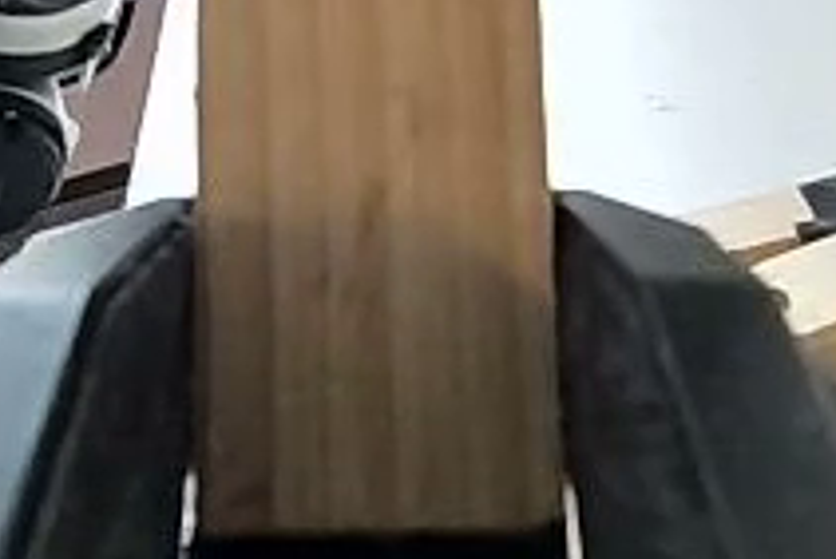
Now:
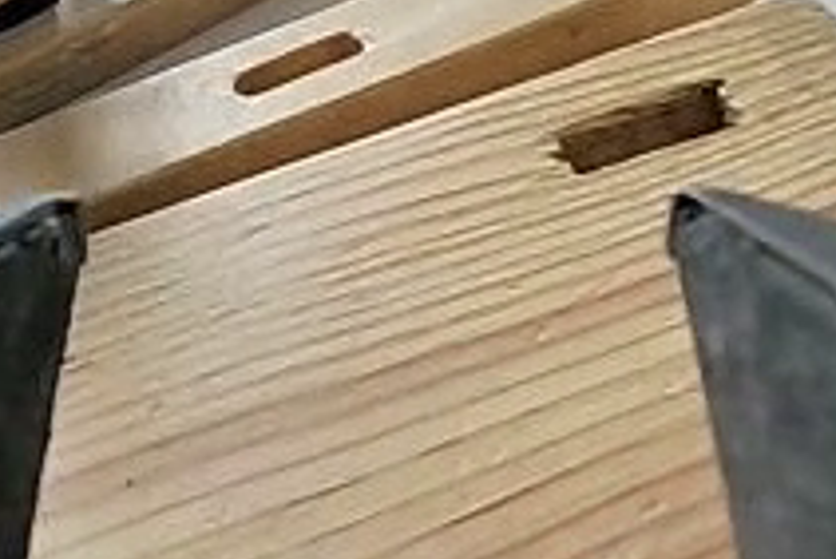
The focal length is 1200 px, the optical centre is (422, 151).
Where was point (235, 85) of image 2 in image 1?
hidden
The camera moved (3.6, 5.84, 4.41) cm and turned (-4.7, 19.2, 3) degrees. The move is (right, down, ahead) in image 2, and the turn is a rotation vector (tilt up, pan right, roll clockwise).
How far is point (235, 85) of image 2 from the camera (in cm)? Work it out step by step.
In image 1: hidden, so can't triangulate
Depth: about 25.7 cm
